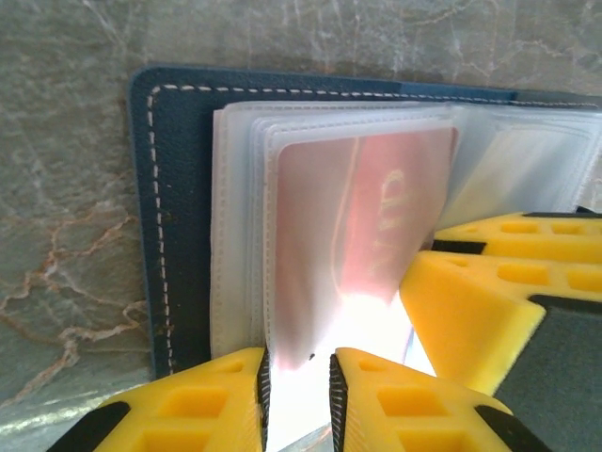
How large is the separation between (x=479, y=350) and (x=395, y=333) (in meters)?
0.04

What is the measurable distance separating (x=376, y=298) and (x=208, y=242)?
0.176 feet

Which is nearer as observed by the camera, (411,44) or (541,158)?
(411,44)

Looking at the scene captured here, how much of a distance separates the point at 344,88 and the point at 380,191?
0.03m

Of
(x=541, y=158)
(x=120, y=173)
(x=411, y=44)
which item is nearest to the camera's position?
(x=120, y=173)

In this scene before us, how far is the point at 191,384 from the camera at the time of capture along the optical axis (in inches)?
2.79

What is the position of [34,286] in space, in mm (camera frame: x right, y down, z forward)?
(-48, 11, 67)

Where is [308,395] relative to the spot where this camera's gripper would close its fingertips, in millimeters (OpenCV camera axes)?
(3, 16, 16)

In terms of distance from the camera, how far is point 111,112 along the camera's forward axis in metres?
0.06

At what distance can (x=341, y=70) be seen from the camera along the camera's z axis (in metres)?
0.08

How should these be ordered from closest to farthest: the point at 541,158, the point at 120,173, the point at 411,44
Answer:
the point at 120,173, the point at 411,44, the point at 541,158

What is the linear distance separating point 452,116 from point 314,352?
0.243 ft

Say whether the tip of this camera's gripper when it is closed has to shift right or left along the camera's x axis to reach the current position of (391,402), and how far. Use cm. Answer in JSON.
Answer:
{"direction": "right", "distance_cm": 1.7}

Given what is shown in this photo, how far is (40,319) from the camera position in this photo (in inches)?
2.76

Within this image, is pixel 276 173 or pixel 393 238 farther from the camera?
pixel 393 238

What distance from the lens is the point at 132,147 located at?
0.214 feet

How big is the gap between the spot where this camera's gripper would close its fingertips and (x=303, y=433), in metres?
0.04

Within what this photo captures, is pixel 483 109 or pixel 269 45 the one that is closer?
pixel 269 45

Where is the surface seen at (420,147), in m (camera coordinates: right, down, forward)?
(0.031, -0.020, 0.092)

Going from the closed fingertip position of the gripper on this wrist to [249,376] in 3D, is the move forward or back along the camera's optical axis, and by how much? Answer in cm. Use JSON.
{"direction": "back", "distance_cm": 2.0}

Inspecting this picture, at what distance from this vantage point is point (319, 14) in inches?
2.84

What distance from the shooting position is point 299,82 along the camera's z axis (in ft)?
0.25

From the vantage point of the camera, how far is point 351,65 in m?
0.08

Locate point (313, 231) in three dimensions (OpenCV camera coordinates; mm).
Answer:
(4, 1, 84)

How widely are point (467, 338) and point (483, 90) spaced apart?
0.07 m

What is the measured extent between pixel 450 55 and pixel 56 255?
0.327ft

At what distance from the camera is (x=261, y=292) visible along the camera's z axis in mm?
85
